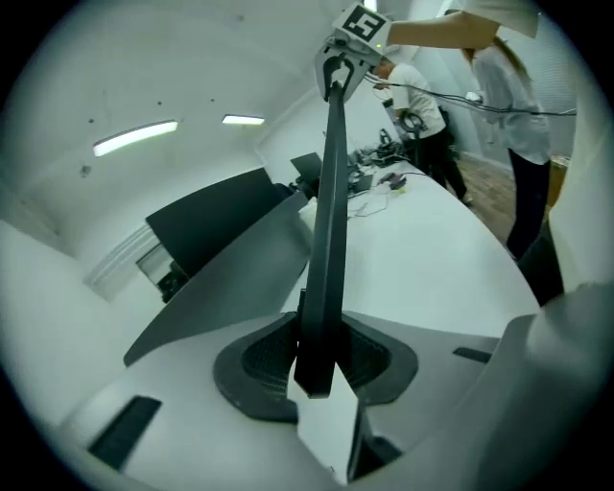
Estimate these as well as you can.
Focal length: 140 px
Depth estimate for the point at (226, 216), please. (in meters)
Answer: roughly 0.495 m
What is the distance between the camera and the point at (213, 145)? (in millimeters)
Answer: roughly 2944 mm
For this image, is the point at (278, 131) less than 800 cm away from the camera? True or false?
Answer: true
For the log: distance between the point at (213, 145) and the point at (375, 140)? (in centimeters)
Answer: roughly 416.7 cm
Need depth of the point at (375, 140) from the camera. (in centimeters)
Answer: roughly 305.7 cm
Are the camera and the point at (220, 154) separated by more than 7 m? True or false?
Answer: false
